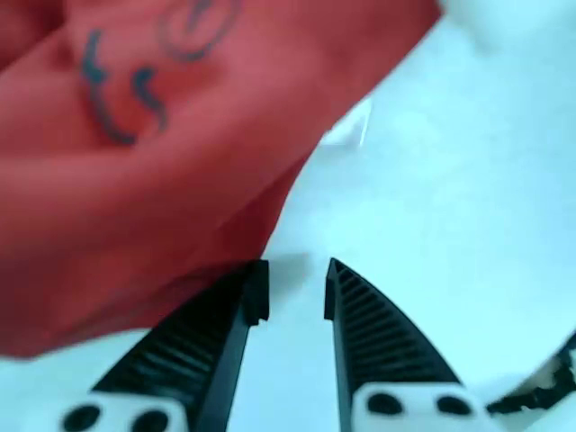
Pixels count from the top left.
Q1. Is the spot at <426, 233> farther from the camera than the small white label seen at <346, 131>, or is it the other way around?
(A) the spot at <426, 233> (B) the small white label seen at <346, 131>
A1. (A)

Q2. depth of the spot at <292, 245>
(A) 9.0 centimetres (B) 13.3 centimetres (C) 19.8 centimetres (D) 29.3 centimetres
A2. (B)

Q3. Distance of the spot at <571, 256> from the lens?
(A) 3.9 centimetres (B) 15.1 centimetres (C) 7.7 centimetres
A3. (B)

